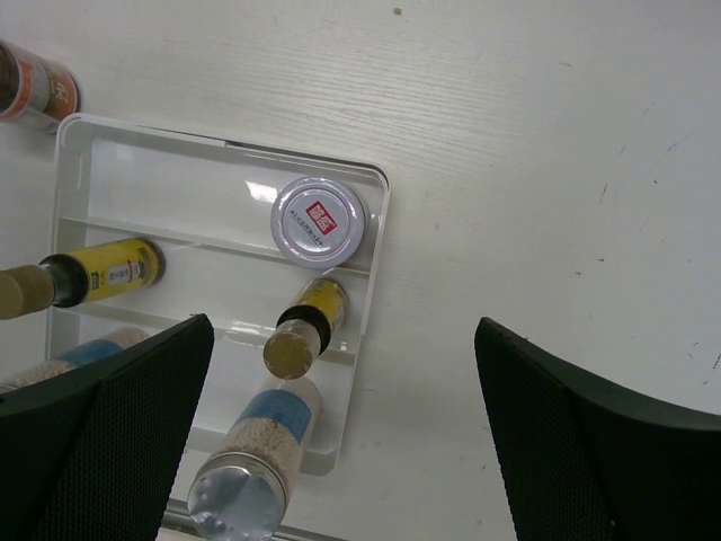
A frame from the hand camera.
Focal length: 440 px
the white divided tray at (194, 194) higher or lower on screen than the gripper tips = higher
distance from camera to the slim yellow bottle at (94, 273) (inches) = 11.9
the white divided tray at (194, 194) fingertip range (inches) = 11.4
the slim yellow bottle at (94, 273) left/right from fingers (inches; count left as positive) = 7.0
